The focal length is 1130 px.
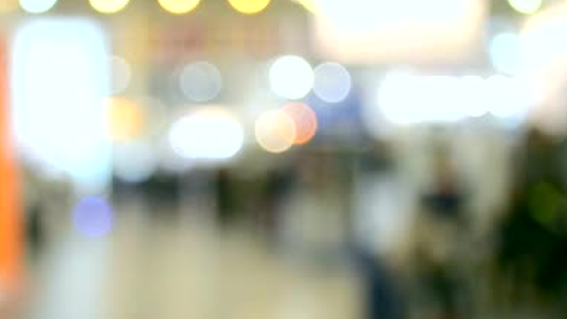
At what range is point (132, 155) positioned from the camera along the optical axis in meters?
33.5

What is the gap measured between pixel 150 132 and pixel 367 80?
20731mm

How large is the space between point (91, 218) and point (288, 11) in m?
24.4

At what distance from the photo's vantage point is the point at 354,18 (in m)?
3.33

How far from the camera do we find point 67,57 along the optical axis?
12084mm

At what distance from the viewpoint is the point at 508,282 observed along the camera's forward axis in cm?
820

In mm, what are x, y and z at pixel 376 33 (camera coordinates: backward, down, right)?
(-5217, -579, 425)

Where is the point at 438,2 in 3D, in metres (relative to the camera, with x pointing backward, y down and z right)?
(-1.68, -0.23, 0.23)

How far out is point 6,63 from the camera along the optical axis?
37.3 feet

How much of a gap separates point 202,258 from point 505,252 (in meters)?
6.87

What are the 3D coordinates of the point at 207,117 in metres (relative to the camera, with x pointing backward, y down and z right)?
(-31.34, -1.16, -2.13)

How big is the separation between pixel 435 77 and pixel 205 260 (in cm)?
702

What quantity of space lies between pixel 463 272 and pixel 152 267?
5.79 m

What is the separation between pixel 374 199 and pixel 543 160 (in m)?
2.50

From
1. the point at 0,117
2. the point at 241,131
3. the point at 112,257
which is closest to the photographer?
the point at 0,117

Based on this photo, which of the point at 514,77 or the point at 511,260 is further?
the point at 511,260

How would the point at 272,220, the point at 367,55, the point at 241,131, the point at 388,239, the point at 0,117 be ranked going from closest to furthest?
1. the point at 367,55
2. the point at 388,239
3. the point at 0,117
4. the point at 272,220
5. the point at 241,131

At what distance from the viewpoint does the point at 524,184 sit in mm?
7926

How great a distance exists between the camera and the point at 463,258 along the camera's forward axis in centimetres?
786

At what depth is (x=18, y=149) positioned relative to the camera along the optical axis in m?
12.5

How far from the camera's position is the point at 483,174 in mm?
9839

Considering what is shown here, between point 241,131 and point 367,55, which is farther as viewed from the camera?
point 241,131
